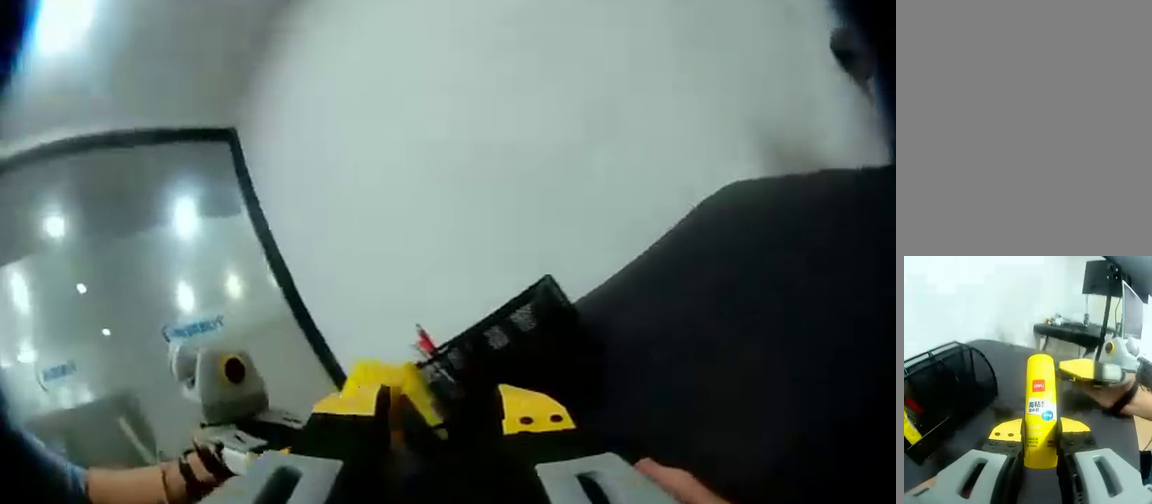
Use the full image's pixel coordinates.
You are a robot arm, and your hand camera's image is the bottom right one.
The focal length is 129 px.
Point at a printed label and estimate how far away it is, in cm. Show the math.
Pixel: (1040, 411)
Opposite edges: (1027, 407), (1056, 411)
Span in the image = √((1056 - 1027)² + (411 - 407)²) = 29 px
Real span ≈ 2.6 cm
Depth = focal length · real span / span in the image = 129 · 2.6 / 29 = 11.6 cm
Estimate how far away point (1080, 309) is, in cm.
206.7
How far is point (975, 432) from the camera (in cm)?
17.4
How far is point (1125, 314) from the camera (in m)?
0.370
